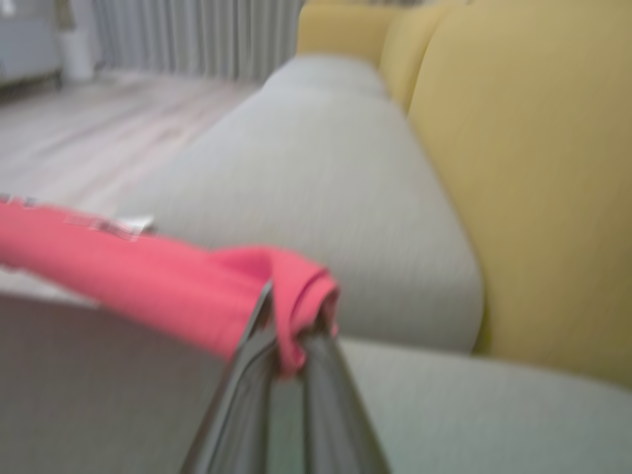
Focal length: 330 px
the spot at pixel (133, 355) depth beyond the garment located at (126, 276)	3.7 inches
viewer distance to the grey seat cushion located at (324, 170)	22.8 inches
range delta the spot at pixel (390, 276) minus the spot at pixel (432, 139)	-18.6 inches
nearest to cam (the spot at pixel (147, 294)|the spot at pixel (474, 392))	the spot at pixel (147, 294)
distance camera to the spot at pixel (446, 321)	16.9 inches
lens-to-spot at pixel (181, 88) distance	103.5 inches
